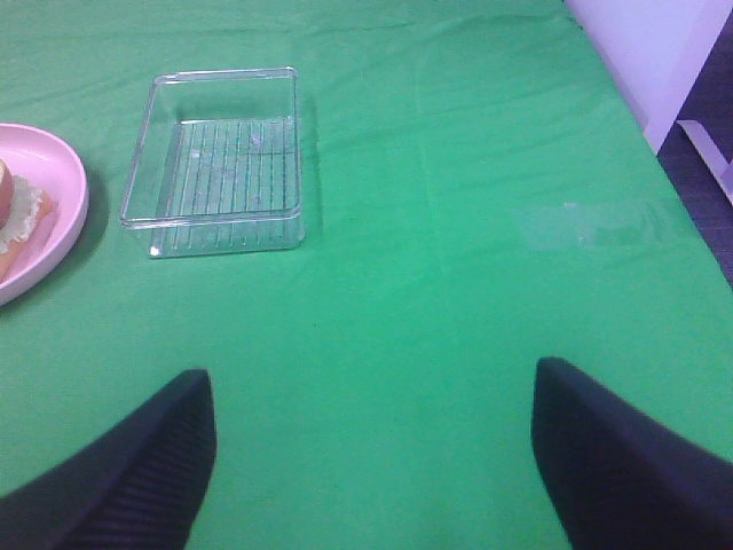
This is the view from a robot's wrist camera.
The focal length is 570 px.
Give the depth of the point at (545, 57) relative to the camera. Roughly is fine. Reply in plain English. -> Somewhere near 639 millimetres.
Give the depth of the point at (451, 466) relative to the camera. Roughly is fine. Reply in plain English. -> Somewhere near 352 millimetres.
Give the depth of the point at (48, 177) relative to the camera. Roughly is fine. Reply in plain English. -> Somewhere near 503 millimetres.
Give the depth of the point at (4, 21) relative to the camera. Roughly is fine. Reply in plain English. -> Somewhere near 684 millimetres.
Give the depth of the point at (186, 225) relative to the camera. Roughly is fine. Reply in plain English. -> Somewhere near 436 millimetres.
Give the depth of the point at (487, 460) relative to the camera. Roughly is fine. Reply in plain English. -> Somewhere near 355 millimetres.
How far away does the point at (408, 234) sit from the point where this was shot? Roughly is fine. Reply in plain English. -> Roughly 473 millimetres from the viewpoint.
